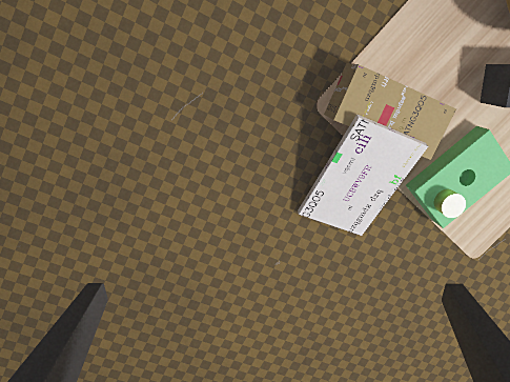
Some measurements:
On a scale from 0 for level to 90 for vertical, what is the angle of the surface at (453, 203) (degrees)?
0°
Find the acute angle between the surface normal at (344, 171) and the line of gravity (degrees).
18°
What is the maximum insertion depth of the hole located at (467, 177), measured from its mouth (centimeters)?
1cm
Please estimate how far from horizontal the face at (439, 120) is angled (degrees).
0°
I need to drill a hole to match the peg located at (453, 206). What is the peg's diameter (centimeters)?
2cm
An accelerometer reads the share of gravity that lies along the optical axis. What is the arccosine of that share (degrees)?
21°
